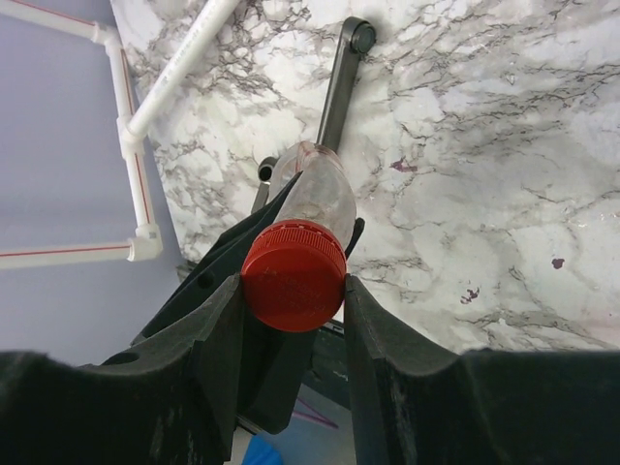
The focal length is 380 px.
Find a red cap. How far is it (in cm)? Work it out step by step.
Position in the image: (294, 270)
Edge pixels: (293, 220), (293, 331)
Span in the image = 331 - 220 = 111 px
Real span ≈ 4.3 cm
Distance from the camera = focal length × real span / span in the image = 380 × 4.3 / 111 = 14.7 cm
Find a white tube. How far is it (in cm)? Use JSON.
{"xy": [199, 33], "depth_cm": 42.2}
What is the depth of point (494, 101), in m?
0.276
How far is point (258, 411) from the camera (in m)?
0.180
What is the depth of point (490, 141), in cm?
28.9
